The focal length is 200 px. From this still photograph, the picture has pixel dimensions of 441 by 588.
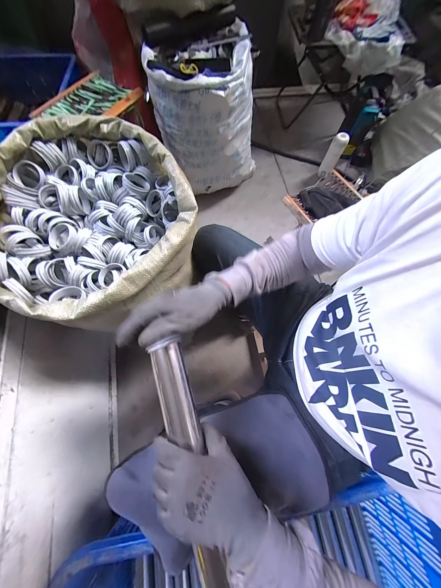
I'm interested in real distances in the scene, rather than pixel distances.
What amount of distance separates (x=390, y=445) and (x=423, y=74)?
2.044 meters

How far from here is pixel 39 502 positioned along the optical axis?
386 millimetres

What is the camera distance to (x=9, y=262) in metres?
0.369

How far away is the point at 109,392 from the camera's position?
706 mm

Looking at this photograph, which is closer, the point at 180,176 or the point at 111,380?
the point at 180,176

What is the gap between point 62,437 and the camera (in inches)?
18.41

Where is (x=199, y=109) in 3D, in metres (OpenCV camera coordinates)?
(-0.074, -0.643, 0.689)

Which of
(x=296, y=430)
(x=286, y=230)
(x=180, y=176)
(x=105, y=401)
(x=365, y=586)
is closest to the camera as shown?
(x=365, y=586)

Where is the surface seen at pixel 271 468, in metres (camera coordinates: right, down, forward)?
(0.089, 0.304, 0.344)

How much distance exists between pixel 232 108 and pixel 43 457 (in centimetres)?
113.8

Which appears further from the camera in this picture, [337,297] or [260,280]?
[260,280]

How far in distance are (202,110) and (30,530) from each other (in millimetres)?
1157

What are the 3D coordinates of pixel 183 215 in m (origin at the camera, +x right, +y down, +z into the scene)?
(-0.077, -0.162, 0.410)

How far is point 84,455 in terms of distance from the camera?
1.777 ft

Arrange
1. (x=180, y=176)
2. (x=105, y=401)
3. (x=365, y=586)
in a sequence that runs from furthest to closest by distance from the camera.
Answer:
(x=105, y=401), (x=180, y=176), (x=365, y=586)

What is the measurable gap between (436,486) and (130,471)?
427 mm

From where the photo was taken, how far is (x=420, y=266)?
0.656 ft

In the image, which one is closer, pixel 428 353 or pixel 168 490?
pixel 428 353

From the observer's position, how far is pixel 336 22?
32.09 inches

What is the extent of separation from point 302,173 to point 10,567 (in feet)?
5.283

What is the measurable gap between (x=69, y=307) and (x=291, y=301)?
457mm

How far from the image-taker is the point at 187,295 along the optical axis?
303 mm

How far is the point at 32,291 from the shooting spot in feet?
1.342
